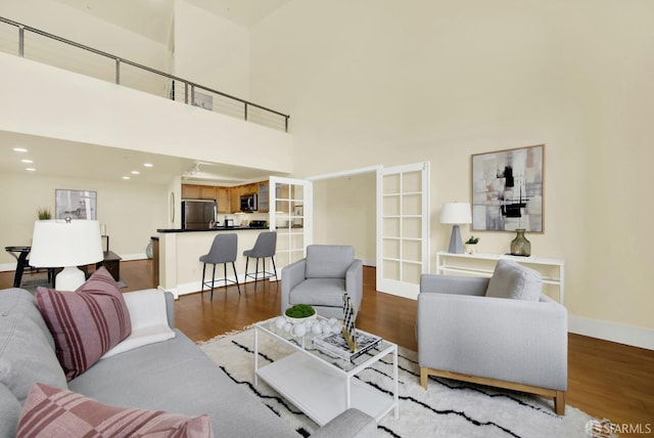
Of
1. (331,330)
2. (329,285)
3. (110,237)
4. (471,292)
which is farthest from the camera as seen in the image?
(110,237)

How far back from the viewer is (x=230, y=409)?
3.59ft

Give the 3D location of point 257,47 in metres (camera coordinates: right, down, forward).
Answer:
(-1.67, -4.07, 6.83)

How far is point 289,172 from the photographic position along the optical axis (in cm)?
596

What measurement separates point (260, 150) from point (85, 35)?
189 inches

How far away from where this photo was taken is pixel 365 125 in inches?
185

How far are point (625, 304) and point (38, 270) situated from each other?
975 cm

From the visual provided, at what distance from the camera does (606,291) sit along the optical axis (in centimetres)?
276

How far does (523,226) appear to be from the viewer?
3.19 metres

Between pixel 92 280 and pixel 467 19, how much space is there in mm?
4595

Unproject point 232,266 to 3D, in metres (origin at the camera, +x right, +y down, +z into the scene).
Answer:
(-1.64, 0.83, 4.99)

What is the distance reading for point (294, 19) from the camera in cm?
591

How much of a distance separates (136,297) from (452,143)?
3.73m

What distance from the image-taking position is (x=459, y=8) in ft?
11.9

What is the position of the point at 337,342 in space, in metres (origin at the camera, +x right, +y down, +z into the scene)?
(0.06, 0.73, 1.70)

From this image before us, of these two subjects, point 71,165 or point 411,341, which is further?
point 71,165

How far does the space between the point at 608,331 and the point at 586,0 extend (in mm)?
3208

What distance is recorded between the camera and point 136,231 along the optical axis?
7805 millimetres

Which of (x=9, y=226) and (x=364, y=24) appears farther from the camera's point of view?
(x=9, y=226)

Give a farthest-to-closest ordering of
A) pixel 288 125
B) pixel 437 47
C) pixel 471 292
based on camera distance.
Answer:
pixel 288 125 → pixel 437 47 → pixel 471 292

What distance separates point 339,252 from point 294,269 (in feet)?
1.93

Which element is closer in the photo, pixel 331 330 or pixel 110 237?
pixel 331 330

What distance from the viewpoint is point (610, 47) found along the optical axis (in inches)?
107
